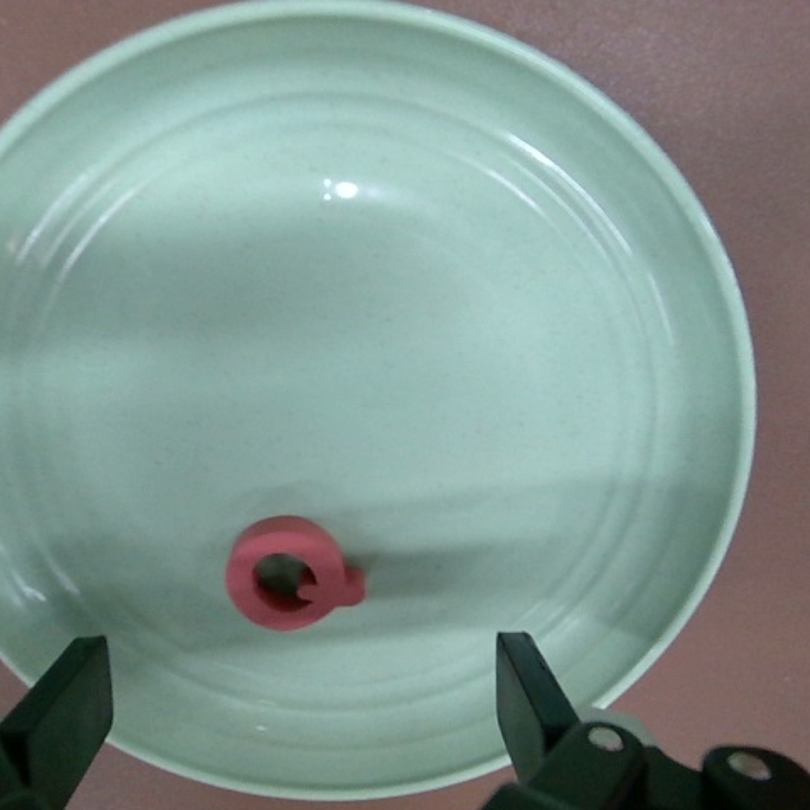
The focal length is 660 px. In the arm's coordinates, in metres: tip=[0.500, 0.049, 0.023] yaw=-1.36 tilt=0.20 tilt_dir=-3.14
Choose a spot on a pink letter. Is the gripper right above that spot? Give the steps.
Pink letter: pixel (292, 576)
Spot straight below the gripper: (308, 607)
Error right in the picture ≈ -0.005 m
Error up in the picture ≈ 0.006 m
Picture right, in the arm's axes = (cos(yaw), sin(yaw)) = (cos(-1.36), sin(-1.36)) = (0.209, -0.978)
Picture up, in the arm's axes = (-sin(yaw), cos(yaw)) = (0.978, 0.209)
Move = error right · picture right + error up · picture up = -0.005 · (0.209, -0.978) + 0.006 · (0.978, 0.209) = (0.005, 0.006) m
New position = tip + move = (0.500, 0.049) + (0.005, 0.006) = (0.505, 0.055) m
Distance to move = √(0.005² + 0.006²) = 0.008 m
Lined up (within 0.02 m)? 0.008 < 0.02, so yes
